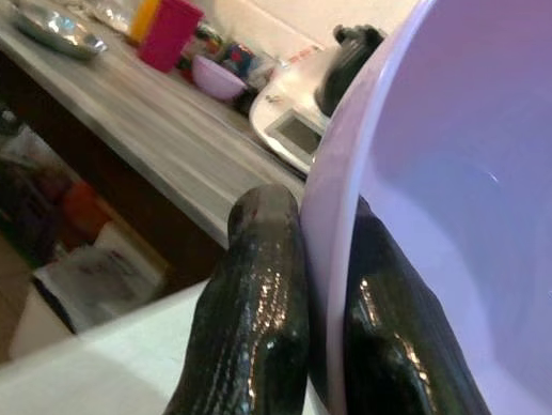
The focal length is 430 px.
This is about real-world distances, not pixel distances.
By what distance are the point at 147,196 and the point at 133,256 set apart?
624 millimetres

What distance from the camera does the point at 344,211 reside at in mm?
66

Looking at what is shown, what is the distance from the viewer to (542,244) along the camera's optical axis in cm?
14.8

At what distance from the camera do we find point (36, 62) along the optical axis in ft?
1.78

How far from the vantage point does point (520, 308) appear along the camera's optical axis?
14.8 cm

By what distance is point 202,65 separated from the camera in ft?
3.21

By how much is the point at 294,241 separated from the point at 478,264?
9.7 centimetres

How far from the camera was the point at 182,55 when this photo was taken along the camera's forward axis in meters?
1.03

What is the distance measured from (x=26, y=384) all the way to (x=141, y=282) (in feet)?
2.85

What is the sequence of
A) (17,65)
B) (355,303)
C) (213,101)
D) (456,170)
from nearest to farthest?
(355,303)
(456,170)
(17,65)
(213,101)

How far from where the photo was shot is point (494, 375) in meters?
0.14

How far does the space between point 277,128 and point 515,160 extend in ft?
2.34

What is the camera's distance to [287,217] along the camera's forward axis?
0.08 meters

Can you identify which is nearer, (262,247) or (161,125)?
(262,247)

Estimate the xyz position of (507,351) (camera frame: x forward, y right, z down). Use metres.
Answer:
(0.147, 0.075, 0.047)

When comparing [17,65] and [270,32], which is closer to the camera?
[17,65]

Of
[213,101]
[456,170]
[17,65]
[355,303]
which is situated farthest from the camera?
[213,101]

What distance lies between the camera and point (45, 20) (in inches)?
26.61

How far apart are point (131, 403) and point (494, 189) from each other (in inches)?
6.84

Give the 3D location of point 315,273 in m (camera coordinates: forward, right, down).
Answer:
(0.068, 0.006, 0.010)

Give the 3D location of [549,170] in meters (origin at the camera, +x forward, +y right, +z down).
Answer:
(0.143, 0.088, -0.012)

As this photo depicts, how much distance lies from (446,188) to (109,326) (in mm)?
182

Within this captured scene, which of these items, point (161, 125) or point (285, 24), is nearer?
point (161, 125)
